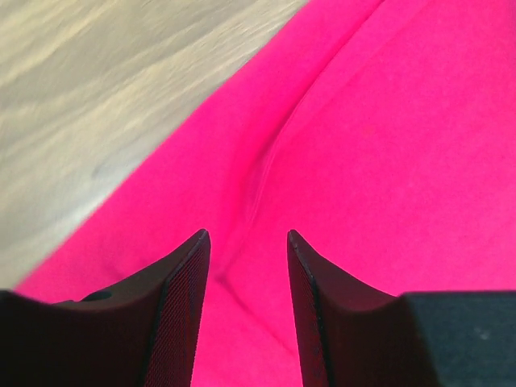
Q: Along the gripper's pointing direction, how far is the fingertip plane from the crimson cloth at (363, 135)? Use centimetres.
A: Roughly 11.3 centimetres.
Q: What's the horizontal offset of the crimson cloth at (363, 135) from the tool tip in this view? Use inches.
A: Looks like 3.4 inches to the right.
